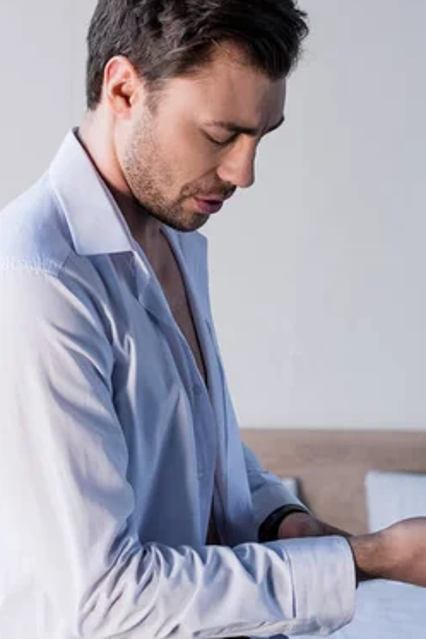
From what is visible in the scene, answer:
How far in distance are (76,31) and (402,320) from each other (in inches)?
49.1

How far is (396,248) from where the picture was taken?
321 cm

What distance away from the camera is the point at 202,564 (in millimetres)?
1021

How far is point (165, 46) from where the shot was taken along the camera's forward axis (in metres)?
1.09

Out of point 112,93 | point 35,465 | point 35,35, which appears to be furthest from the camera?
point 35,35

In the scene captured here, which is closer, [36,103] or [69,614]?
[69,614]

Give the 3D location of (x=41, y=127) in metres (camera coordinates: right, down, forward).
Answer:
(-0.48, -0.54, 3.09)

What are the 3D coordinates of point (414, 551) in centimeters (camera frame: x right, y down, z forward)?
(19, 22, 106)

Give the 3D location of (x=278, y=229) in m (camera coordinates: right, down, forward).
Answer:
(0.19, -0.26, 3.17)

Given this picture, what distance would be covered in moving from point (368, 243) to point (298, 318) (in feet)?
0.98

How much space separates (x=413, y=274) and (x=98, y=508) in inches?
93.6

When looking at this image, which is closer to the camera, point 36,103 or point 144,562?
point 144,562

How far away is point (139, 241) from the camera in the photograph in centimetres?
128

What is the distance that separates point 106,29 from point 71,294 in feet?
1.12

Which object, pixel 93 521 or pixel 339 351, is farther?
pixel 339 351

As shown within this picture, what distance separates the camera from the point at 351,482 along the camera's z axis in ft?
10.6

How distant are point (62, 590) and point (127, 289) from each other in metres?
0.30

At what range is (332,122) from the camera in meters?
3.15

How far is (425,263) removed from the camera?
322 centimetres

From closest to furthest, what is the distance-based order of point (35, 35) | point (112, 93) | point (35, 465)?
point (35, 465), point (112, 93), point (35, 35)

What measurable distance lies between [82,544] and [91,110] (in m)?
0.50

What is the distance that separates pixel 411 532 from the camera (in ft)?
3.48

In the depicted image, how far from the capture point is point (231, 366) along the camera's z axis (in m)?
3.23
